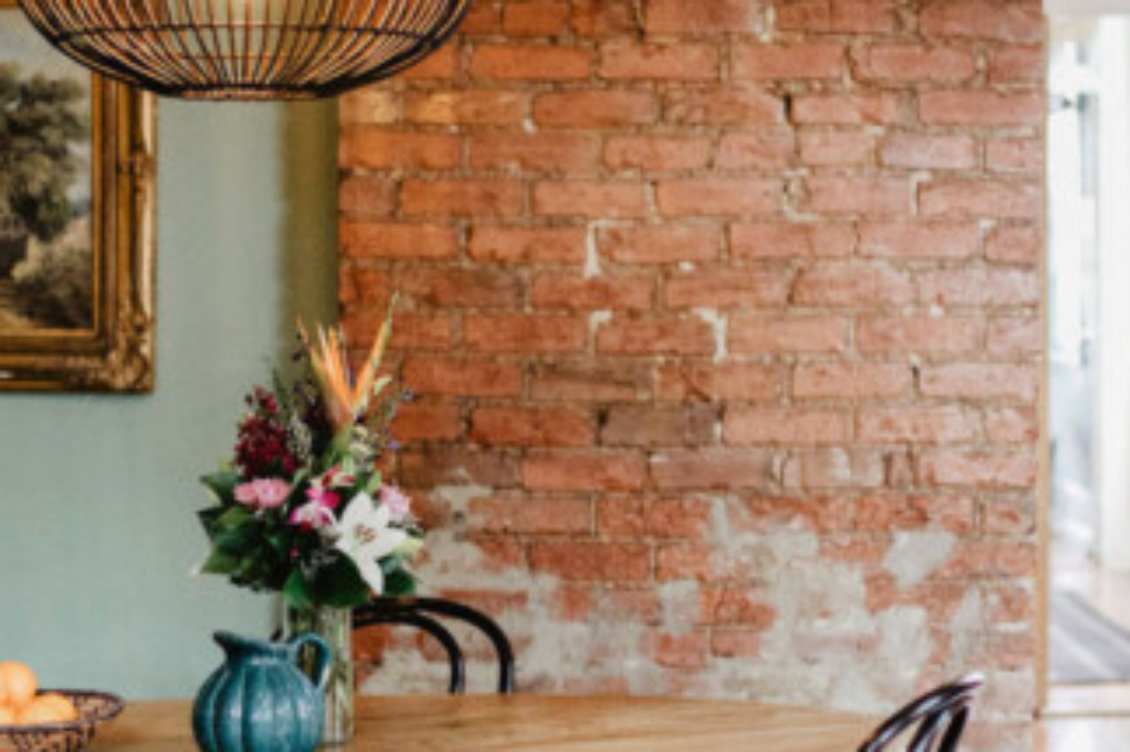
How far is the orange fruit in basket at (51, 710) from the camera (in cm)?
271.3
